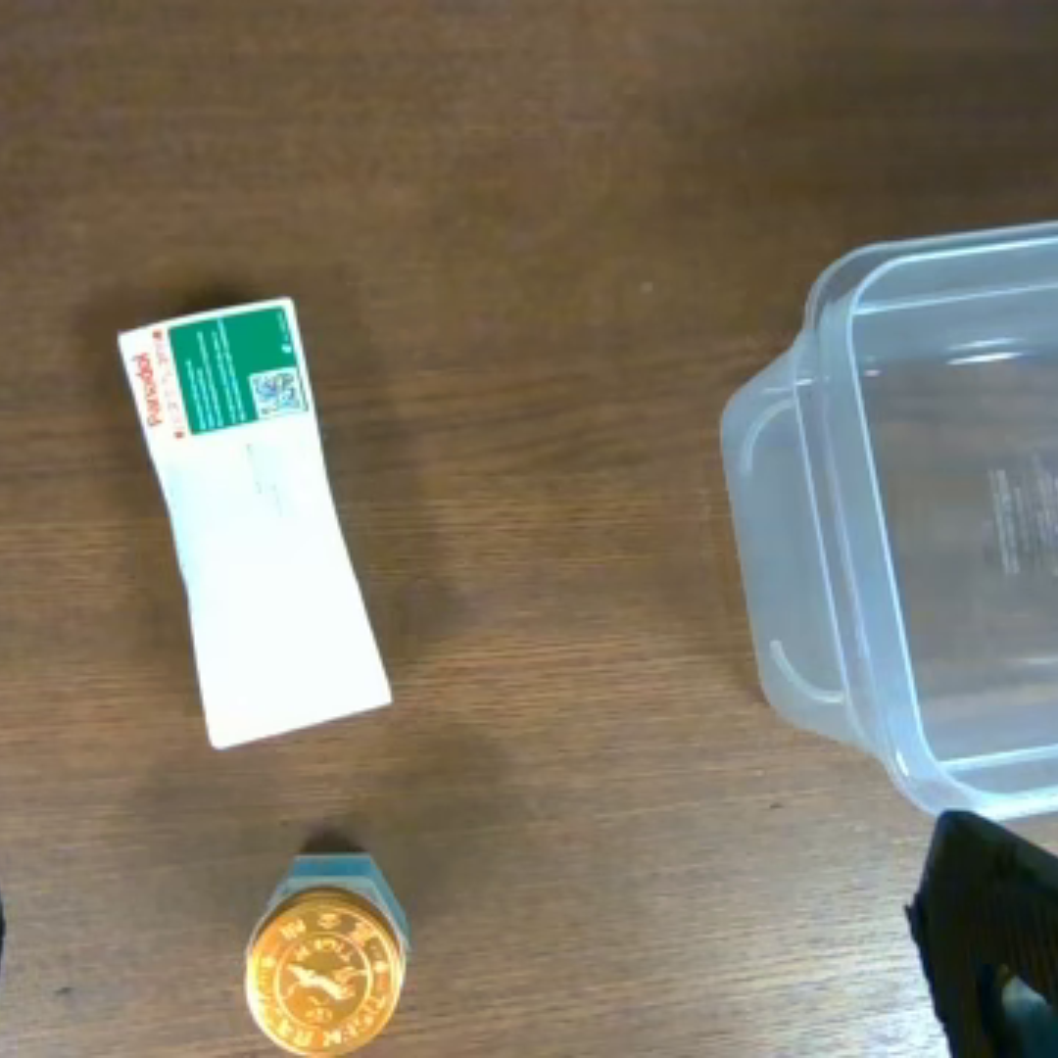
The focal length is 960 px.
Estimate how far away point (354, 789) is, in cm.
29.1
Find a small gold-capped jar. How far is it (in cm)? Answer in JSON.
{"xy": [324, 980], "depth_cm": 23.2}
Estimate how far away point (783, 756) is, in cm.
30.5
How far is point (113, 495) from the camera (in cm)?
29.4
